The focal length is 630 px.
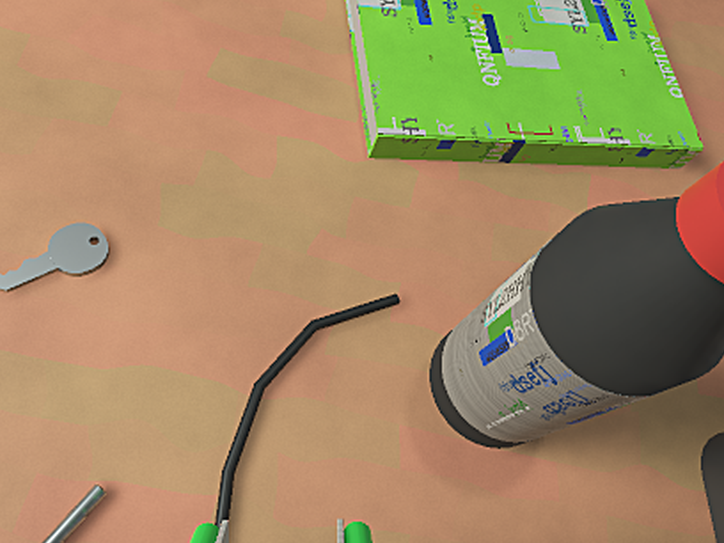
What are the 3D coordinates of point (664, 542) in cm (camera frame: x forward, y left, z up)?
(26.5, -12.5, -11.2)

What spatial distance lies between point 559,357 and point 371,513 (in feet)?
0.338

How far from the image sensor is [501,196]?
322 millimetres

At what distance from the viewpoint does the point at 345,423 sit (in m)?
0.253

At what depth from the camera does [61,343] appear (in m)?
0.239

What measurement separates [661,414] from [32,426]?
26.4 centimetres

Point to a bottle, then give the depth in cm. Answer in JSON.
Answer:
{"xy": [629, 302], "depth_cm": 16.4}

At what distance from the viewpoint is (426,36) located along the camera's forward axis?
33.0cm

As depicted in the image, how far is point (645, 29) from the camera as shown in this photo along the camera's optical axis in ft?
1.231

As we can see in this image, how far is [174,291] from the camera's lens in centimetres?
25.8

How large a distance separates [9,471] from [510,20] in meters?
0.322

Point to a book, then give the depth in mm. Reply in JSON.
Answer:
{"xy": [511, 66], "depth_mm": 336}

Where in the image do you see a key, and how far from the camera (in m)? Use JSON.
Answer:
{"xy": [61, 258], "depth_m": 0.249}

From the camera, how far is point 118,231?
26.3 centimetres

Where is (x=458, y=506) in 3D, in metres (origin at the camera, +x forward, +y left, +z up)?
(0.250, -0.038, -0.093)

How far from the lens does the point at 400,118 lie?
0.303m
